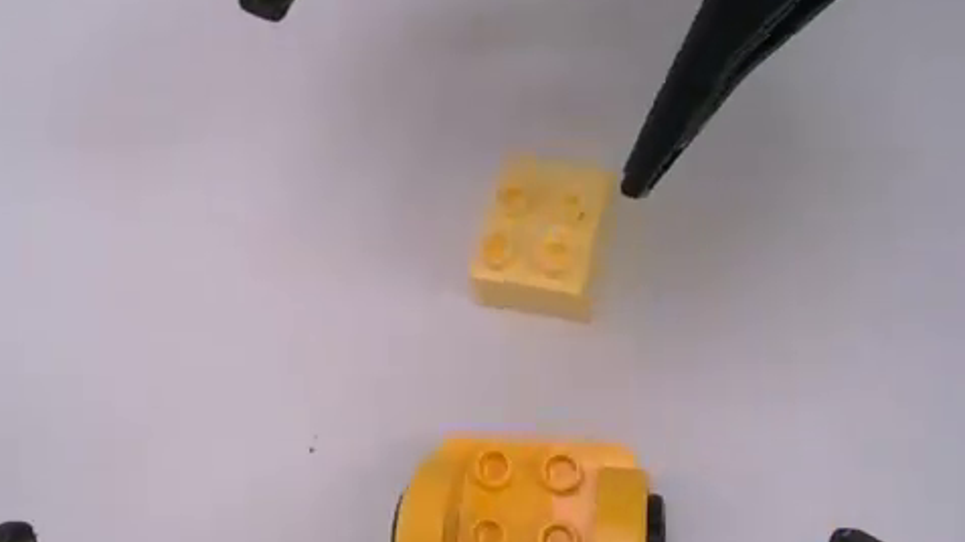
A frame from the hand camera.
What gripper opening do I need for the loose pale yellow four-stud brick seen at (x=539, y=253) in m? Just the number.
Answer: 0.032
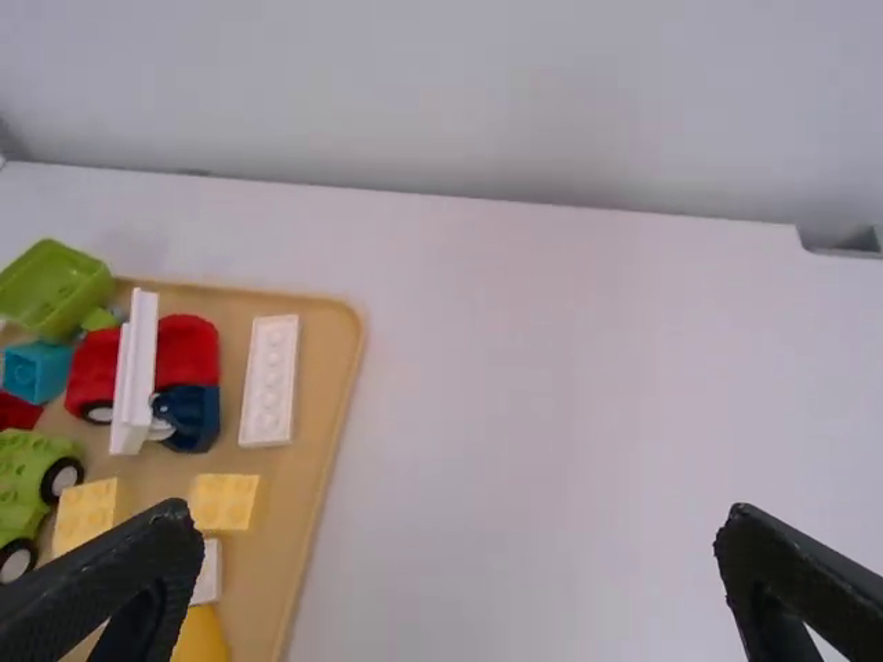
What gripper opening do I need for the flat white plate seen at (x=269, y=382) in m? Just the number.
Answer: 0.035
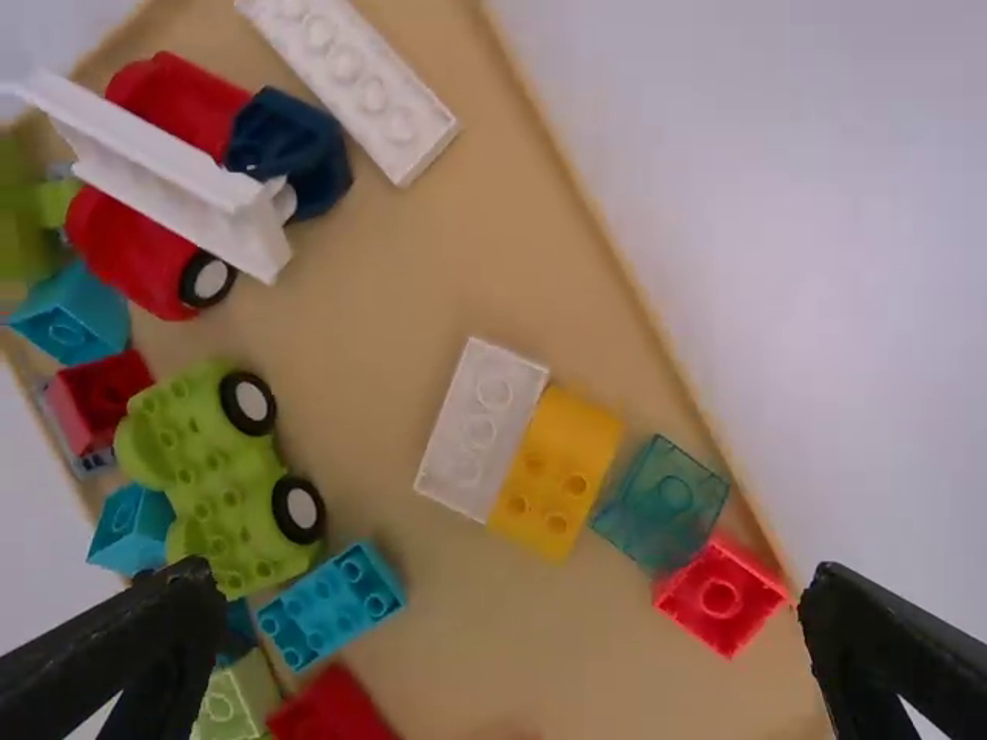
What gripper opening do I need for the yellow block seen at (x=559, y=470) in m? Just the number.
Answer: 0.032
